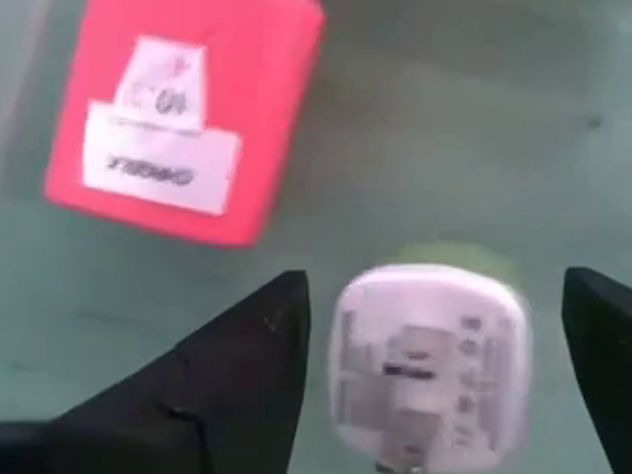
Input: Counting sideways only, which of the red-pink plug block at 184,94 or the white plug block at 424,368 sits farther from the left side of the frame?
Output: the white plug block
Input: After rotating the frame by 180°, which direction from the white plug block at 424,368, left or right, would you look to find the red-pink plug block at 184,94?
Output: right
